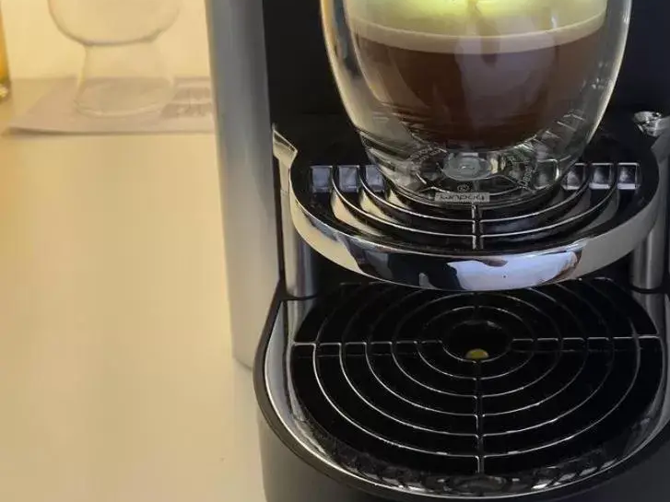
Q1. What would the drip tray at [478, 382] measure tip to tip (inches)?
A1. The estimate for the length of the drip tray at [478, 382] is 4.4 in.

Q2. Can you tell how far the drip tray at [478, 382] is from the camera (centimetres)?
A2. The range from the camera to the drip tray at [478, 382] is 50.5 cm.

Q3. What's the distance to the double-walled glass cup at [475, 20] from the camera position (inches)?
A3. The distance from the camera to the double-walled glass cup at [475, 20] is 18.3 in.

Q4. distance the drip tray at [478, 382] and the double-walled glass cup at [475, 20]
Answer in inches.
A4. The vector from the drip tray at [478, 382] to the double-walled glass cup at [475, 20] has a length of 4.6 in.

